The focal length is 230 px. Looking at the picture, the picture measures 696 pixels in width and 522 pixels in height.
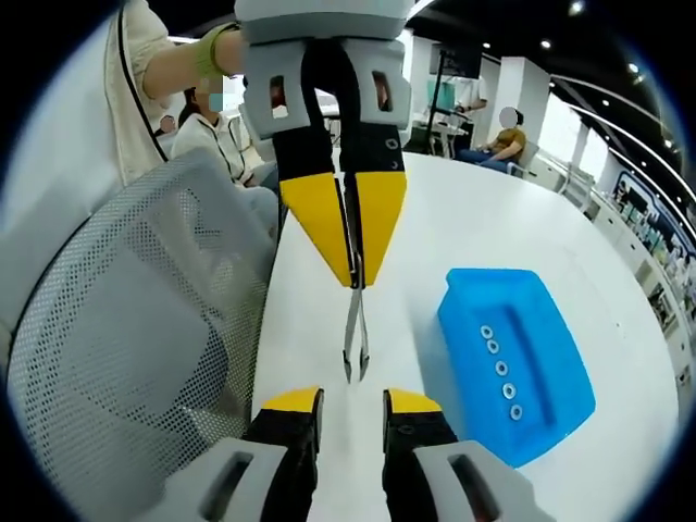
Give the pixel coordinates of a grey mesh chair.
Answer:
[131,314]

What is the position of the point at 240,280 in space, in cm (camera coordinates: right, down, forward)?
(-11.3, 0.3, 21.7)

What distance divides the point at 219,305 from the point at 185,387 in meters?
0.08

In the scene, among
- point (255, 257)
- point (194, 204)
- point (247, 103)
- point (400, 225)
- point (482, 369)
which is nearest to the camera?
point (247, 103)

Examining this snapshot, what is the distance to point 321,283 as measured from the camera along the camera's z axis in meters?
0.23

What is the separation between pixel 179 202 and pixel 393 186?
0.19 m

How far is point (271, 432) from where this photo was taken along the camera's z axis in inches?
2.30

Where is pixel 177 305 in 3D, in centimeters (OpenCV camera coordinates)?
(-14.8, 2.4, 15.5)

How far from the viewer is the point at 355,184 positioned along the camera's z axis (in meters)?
0.08

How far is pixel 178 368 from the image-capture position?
0.449ft

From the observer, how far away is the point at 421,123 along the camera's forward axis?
157.0cm

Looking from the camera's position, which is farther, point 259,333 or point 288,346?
point 259,333

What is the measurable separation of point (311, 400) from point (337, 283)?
15.7 cm

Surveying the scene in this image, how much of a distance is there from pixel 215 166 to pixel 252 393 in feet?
0.72

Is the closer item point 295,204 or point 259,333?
point 295,204

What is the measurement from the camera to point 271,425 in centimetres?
6.2

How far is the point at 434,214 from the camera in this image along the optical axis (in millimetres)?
348

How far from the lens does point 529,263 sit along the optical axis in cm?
28.2
